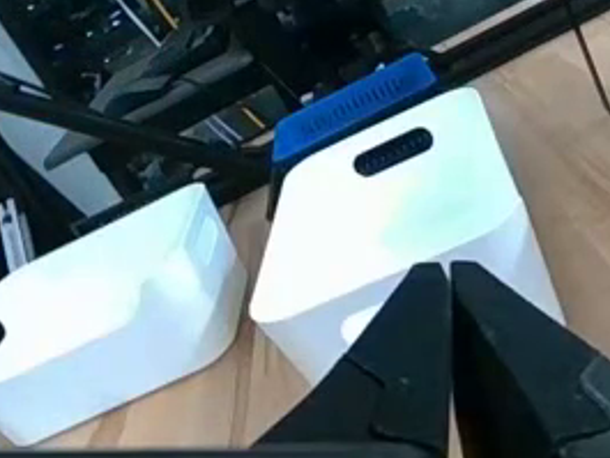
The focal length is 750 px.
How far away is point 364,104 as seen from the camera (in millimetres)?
668

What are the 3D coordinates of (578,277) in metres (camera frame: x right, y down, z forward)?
(0.147, 0.026, 0.393)

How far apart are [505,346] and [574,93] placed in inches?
22.32

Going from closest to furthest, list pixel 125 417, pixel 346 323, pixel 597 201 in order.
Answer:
pixel 346 323
pixel 597 201
pixel 125 417

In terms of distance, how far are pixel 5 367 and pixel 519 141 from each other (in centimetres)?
40.4

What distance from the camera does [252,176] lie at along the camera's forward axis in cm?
79.4

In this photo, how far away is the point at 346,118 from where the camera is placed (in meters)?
0.667

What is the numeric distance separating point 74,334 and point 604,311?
0.342m

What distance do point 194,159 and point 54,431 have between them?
0.321m

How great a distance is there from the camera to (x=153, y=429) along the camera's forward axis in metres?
0.492

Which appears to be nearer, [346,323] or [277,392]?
[346,323]

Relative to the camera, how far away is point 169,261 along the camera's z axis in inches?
19.49

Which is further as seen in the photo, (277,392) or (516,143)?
(516,143)

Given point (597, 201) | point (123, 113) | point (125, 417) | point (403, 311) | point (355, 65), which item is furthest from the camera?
point (123, 113)

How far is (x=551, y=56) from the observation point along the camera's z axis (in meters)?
0.689

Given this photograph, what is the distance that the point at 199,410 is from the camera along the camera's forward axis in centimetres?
48.1

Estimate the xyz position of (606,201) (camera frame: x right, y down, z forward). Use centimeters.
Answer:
(18.4, -1.7, 44.0)

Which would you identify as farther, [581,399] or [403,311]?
[403,311]

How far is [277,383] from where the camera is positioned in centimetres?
46.3

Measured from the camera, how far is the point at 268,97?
1.194 m

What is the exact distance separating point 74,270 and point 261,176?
0.240 m

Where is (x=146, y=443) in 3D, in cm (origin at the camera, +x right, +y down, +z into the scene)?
(-9.5, 12.9, 48.2)

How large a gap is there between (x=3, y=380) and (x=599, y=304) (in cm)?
38.4
